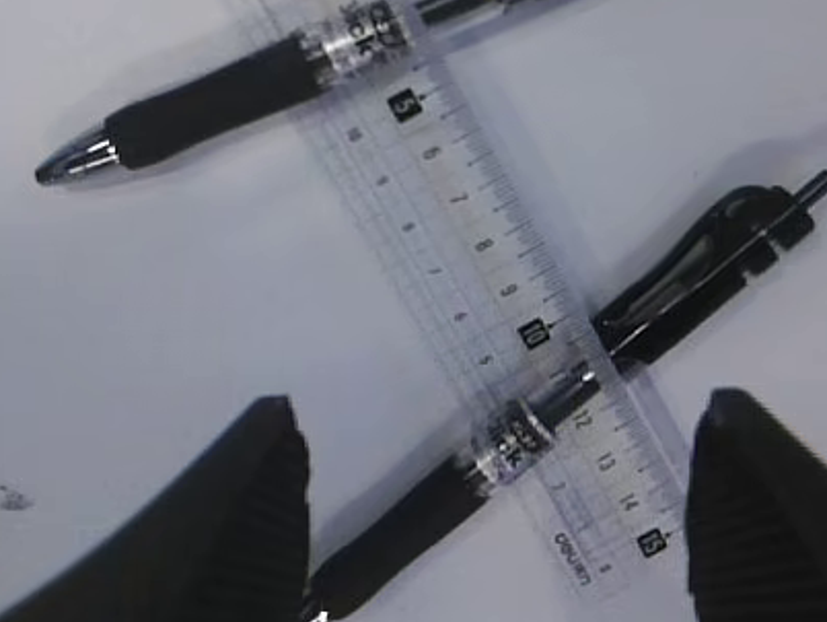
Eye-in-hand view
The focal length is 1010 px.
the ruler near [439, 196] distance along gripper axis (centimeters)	7.1
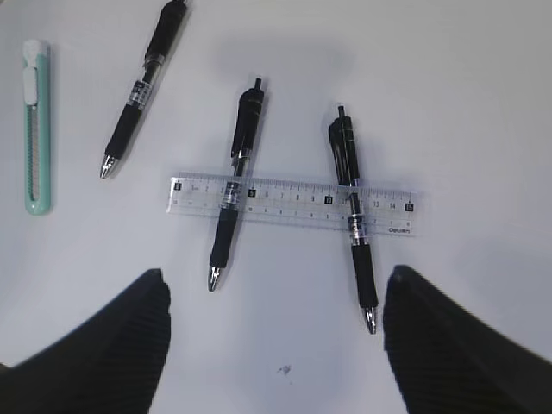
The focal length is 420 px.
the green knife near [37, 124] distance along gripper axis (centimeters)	19.9
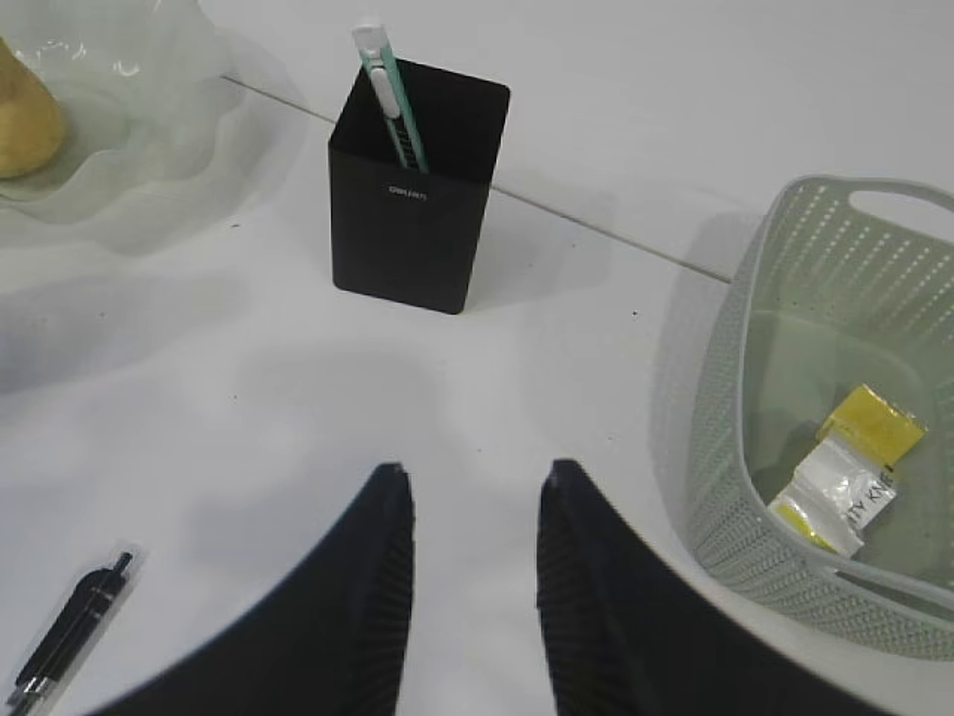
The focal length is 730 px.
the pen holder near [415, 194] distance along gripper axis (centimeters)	23.2
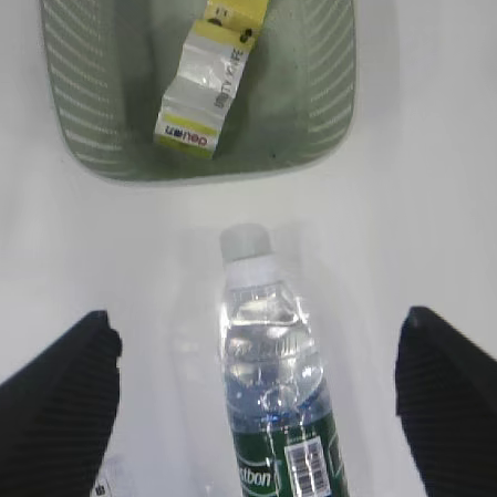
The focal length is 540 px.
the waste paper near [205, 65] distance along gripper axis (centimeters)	24.1
